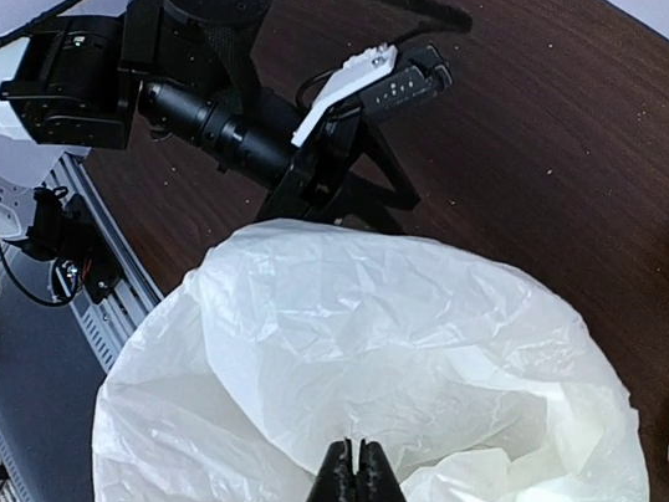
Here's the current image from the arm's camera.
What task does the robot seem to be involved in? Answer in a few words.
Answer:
Handling or opening a plastic bag
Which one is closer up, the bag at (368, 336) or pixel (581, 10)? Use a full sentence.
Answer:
Between the bag at (368, 336) and pixel (581, 10), the one that comes first in depth is the bag at (368, 336).
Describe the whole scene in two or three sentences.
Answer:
A crinkled, translucent white plastic bag fills the lower part of the view, with the dark tips of a gripper at the bottom edge. Behind it, a black robotic arm or gripper with cables and a white part reaches over a dark brown wood-like surface. A metal rail and more equipment are visible on the left.
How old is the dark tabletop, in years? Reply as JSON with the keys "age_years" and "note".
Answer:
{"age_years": null, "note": "The photo can't show how old the tabletop is."}
